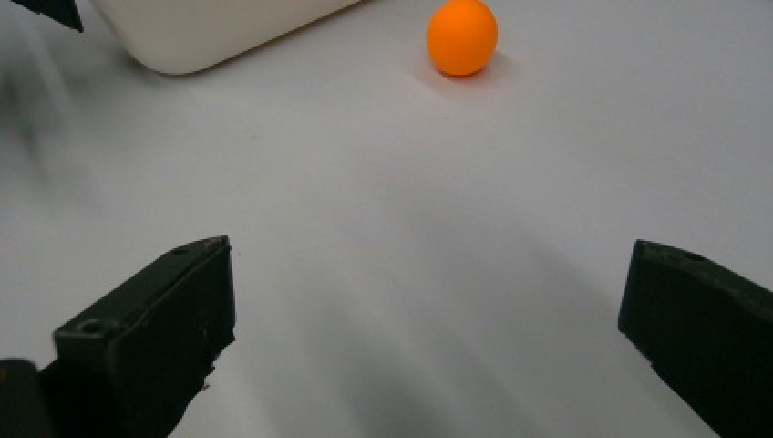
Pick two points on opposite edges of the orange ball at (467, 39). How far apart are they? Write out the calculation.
Actual span ≈ 3.9 cm
Endpoints: (427, 39), (498, 39)
Apparent span = 498 - 427 = 71 px
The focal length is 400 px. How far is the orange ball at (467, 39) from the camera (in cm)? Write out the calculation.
Distance = focal length * actual span / apparent span = 400 * 3.9 / 71 = 22.0 cm
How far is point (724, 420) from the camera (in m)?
0.068
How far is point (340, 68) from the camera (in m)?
0.250
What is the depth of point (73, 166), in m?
0.212
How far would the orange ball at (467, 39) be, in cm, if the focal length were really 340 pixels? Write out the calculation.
Distance = focal length * actual span / apparent span = 340 * 3.9 / 71 = 18.7 cm
